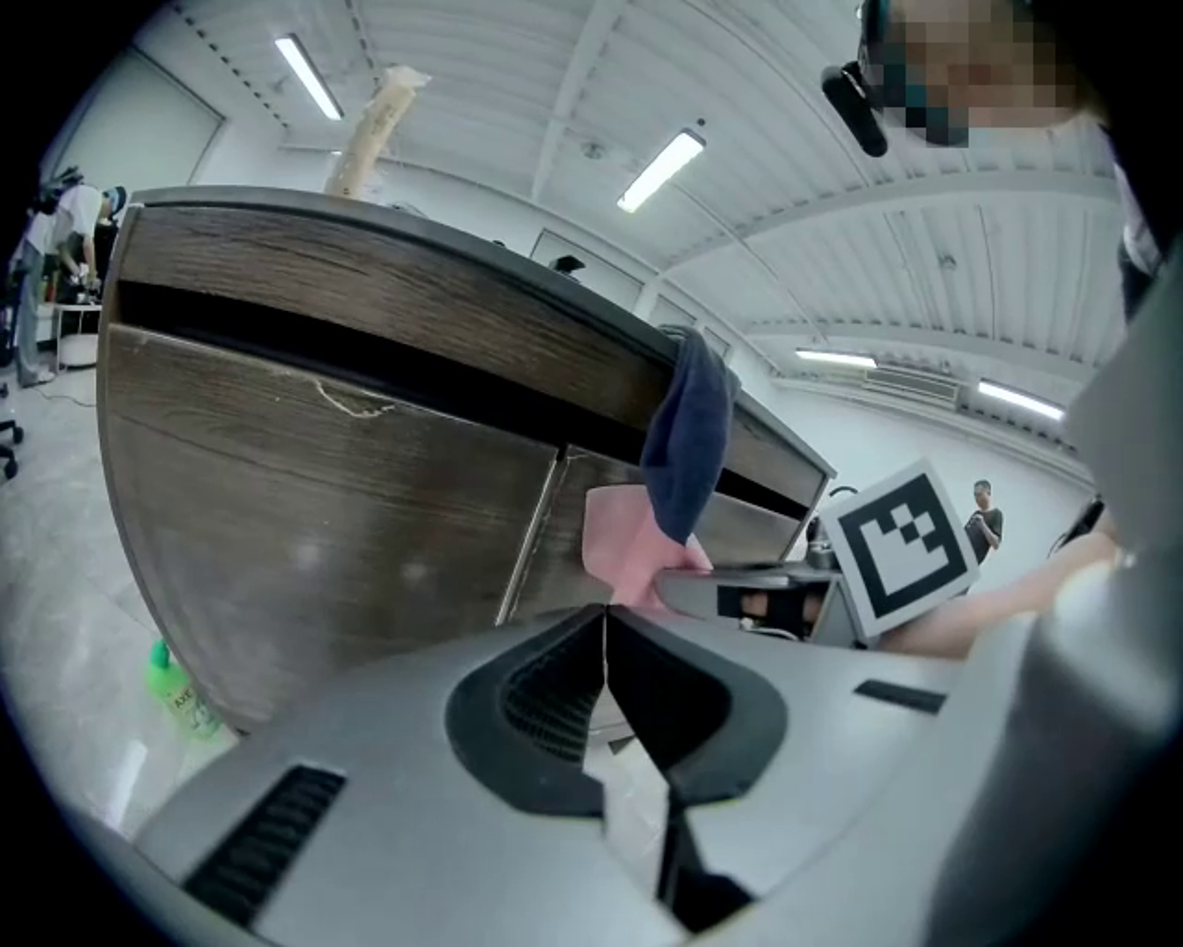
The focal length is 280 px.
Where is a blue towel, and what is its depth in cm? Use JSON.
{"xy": [684, 452], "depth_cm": 15.5}
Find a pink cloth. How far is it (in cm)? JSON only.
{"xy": [625, 548], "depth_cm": 21.8}
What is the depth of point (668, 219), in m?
2.386
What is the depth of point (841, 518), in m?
0.107
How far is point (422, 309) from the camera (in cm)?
11.7
